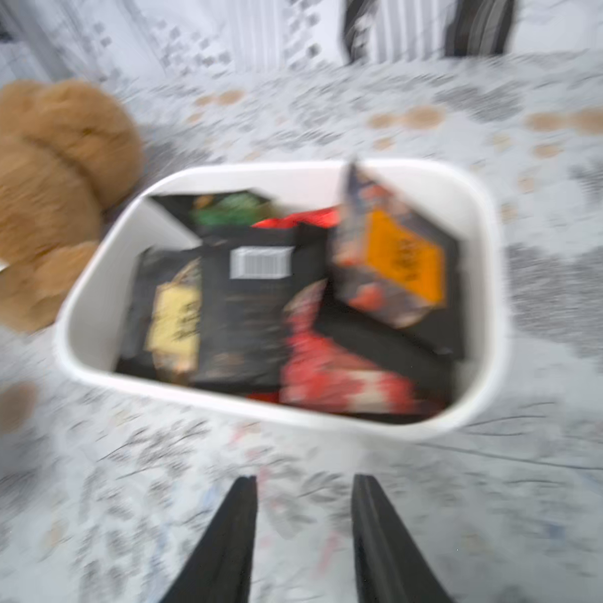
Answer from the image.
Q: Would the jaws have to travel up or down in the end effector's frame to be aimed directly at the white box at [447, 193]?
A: up
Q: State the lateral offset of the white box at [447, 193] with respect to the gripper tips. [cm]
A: 8.6 centimetres right
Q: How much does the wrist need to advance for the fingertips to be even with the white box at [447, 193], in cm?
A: 15.2 centimetres
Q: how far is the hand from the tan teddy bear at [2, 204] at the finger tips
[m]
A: 0.264 metres
